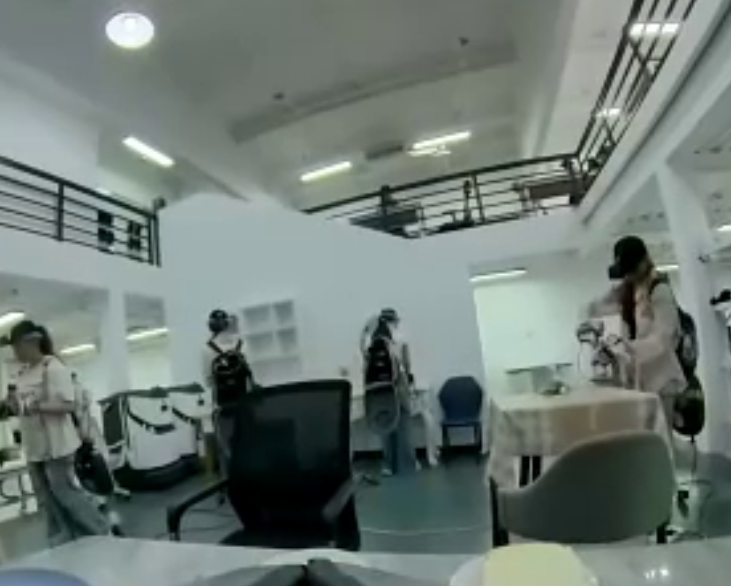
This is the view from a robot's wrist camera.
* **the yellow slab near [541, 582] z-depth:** 12.0 in
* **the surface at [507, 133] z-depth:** 310.9 in
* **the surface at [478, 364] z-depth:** 154.6 in
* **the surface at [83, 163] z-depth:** 165.9 in
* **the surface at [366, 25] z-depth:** 211.6 in
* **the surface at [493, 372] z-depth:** 223.2 in
